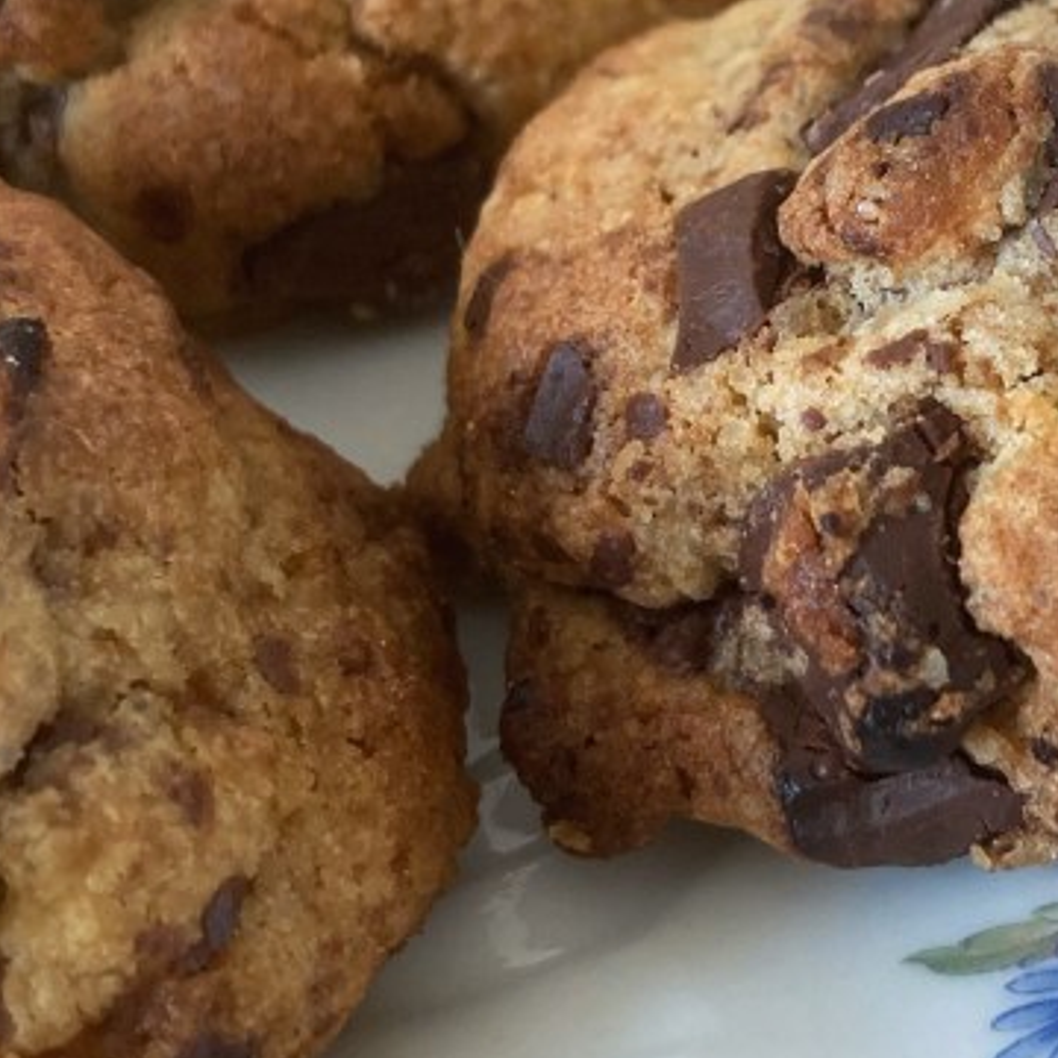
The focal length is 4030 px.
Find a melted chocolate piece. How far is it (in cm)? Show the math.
Position in the image: (880, 595)
Opposite edges: (856, 448), (906, 765)
Apparent size = √((906 − 856)² + (765 − 448)²) = 321 px
Physical size ≈ 1.7 cm
Distance from the camera = focal length × physical size ÷ apparent size = 4030 × 1.7 ÷ 321 = 21.3 cm
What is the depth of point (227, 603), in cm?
22.0
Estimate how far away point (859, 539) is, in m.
0.22
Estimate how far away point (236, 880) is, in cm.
21.2
